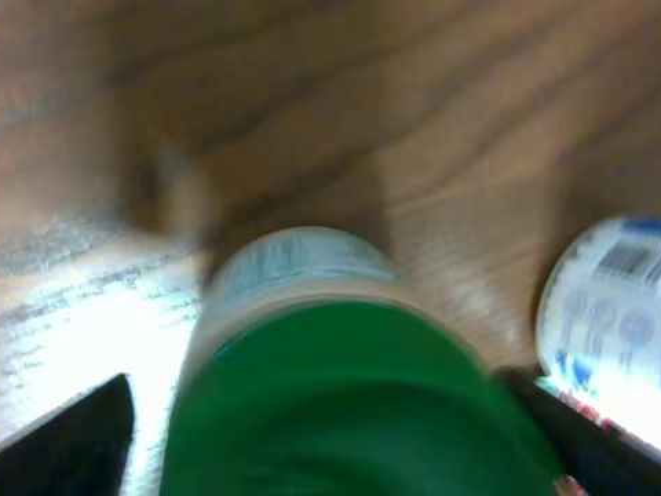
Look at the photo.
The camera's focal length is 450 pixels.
What's the distance to the spot at pixel (563, 469) from the camera position? Don't use digits.
=> seven centimetres
What distance separates the jar at (340, 372) from the camera? Don't use digits.
=> six centimetres
What's the depth of the spot at pixel (409, 218) in this frame? Don't use digits.
=> fifteen centimetres
Which is farther out, the spot at pixel (379, 343) or the spot at pixel (121, 345)?
=> the spot at pixel (121, 345)
